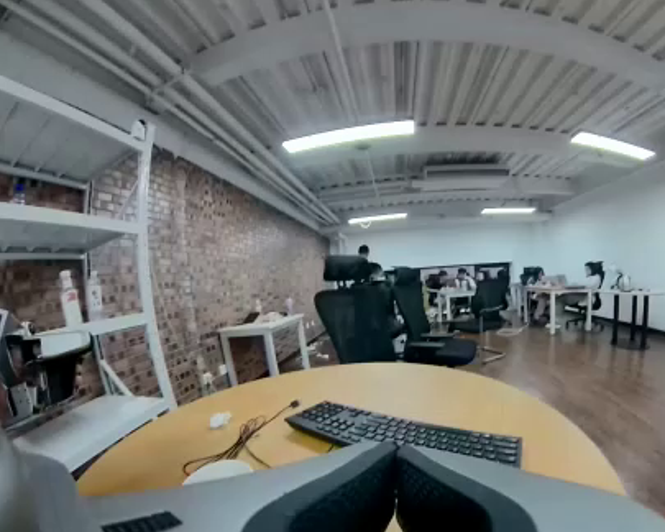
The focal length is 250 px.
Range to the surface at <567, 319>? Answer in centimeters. 284.0 centimeters
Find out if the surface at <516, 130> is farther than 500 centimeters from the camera nope
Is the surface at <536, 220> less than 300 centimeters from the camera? nope
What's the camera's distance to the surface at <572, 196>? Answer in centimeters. 341.4 centimeters
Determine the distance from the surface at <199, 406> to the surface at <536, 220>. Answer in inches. 235.0 inches
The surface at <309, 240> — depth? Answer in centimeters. 489.7 centimeters
